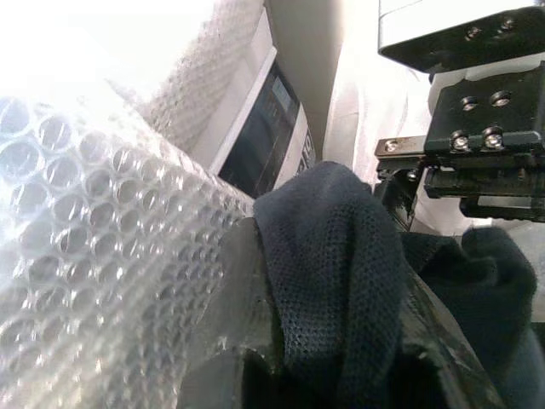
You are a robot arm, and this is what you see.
Query: Could you work out the distance between the surface at [530, 43] and the dark garment seen at [341, 256]? A rough figure will do.
Result: I'd say 0.09m.
Query: Is the surface at [477, 73] farther from the camera than the dark garment seen at [341, 256]?
Result: Yes.
Query: Estimate depth: the surface at [169, 325]. A rough figure will do.
Result: Approximately 0.14m.
Query: The surface at [530, 43] — depth? A rough figure will do.
Result: It's roughly 0.10m from the lens.
Query: Which has the lower depth value, the surface at [273, 111] or the surface at [45, 324]?
Result: The surface at [45, 324] is nearer the lens.
Query: The surface at [157, 200] is less than 0.056m from camera, true?
Result: No.
